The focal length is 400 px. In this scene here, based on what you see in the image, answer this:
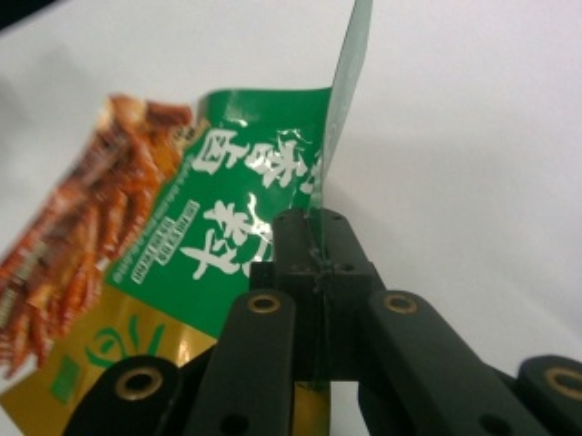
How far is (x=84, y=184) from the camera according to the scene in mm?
195

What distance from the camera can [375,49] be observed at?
0.739ft

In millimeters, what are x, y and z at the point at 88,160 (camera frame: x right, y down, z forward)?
(-108, -30, 204)

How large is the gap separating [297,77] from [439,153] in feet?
0.30

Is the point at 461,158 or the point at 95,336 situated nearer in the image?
the point at 95,336

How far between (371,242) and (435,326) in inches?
3.99

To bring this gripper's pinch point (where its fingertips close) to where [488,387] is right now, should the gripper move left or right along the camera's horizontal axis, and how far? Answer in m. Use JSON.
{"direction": "right", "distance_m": 0.022}

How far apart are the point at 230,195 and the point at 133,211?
0.153ft

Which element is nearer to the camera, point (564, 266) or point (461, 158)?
point (564, 266)

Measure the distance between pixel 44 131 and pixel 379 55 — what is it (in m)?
0.21

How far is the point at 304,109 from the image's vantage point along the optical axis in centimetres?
19.8

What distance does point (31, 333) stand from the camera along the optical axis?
0.540ft

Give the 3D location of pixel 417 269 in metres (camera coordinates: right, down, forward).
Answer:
(0.050, 0.021, 0.159)

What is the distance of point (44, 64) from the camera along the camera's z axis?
283 mm

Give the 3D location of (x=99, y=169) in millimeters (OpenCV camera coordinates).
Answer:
(-98, -25, 197)

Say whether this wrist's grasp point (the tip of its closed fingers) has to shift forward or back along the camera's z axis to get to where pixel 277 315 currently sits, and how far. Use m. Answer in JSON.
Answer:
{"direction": "back", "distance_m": 0.042}

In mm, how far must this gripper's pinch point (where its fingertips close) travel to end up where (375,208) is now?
73

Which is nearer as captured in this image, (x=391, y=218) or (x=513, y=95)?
(x=391, y=218)

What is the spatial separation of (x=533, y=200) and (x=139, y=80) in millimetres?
232

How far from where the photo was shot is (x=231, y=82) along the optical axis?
0.769 feet

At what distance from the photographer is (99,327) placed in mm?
157

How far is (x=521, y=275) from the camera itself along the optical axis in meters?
0.15

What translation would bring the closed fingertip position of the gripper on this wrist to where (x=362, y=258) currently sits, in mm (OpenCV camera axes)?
(13, 3, -24)

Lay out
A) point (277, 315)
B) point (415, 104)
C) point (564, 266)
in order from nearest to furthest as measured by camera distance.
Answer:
1. point (277, 315)
2. point (564, 266)
3. point (415, 104)

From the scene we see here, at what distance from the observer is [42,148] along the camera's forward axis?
0.24 meters

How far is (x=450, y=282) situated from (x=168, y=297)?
11.0 cm

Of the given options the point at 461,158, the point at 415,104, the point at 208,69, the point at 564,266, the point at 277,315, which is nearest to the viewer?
the point at 277,315
